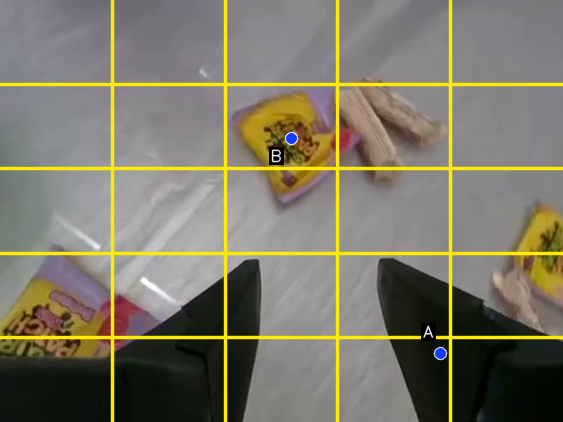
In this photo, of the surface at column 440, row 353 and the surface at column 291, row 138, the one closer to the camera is the surface at column 440, row 353.
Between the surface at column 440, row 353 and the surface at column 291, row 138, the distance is 8.4 inches.
